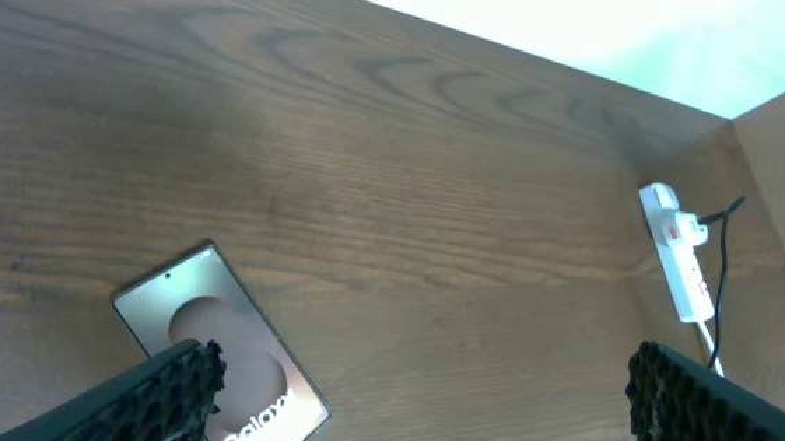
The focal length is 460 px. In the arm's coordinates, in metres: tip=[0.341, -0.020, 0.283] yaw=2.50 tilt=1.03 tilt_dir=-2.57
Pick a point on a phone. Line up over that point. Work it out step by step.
Phone: pixel (191, 303)
Spot straight below the gripper: (218, 414)
Error right in the picture ≈ -0.034 m
Error up in the picture ≈ 0.072 m
Picture right, in the arm's axes = (cos(yaw), sin(yaw)) = (cos(2.50), sin(2.50)) = (-0.801, 0.598)
Picture up, in the arm's axes = (-sin(yaw), cos(yaw)) = (-0.598, -0.801)
Move = error right × picture right + error up × picture up = -0.034 × (-0.801, 0.598) + 0.072 × (-0.598, -0.801) = (-0.016, -0.078) m
Goal = tip + move = (0.341, -0.020) + (-0.016, -0.078) = (0.325, -0.098) m
Length of the move = √((-0.016)² + (-0.078)²) = 0.080 m
Lined up before moving (within 0.02 m)? 0.080 ≥ 0.02, so no
